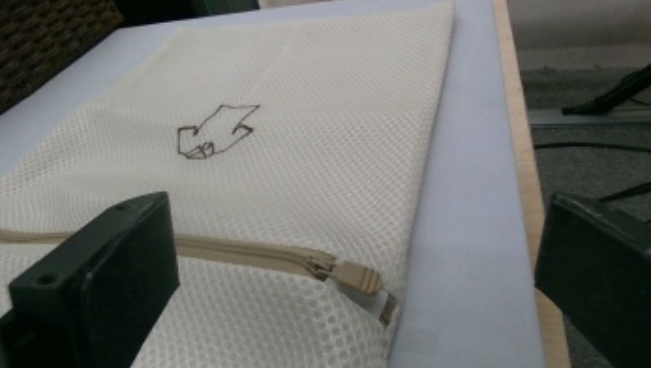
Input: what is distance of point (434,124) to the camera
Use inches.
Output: Its depth is about 9.9 inches.
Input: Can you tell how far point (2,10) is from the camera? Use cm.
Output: Estimated at 40.5 centimetres.
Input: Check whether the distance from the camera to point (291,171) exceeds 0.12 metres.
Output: yes
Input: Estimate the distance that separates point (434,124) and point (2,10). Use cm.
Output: It's about 43.1 centimetres.
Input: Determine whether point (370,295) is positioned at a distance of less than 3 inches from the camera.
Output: no
